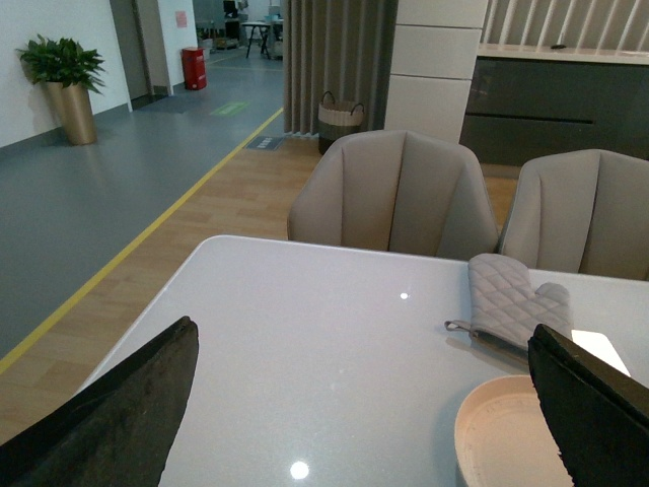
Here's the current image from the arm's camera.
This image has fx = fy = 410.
how much to move the arm left or right and up or down so it lines up with the plate seen at (505, 446) Answer: Right 0.191 metres, then down 0.339 metres.
How far in front of the tool tip does the plate seen at (505, 446) sit along the gripper's axis, ignoring sideways offset? Answer: 0.195 metres.
